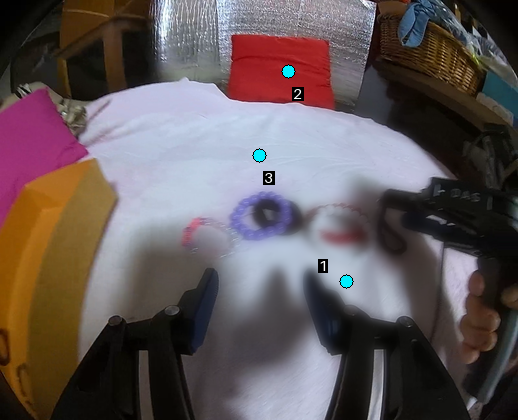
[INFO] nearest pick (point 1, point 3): point 1
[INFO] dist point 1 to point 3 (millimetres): 205
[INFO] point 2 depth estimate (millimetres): 571
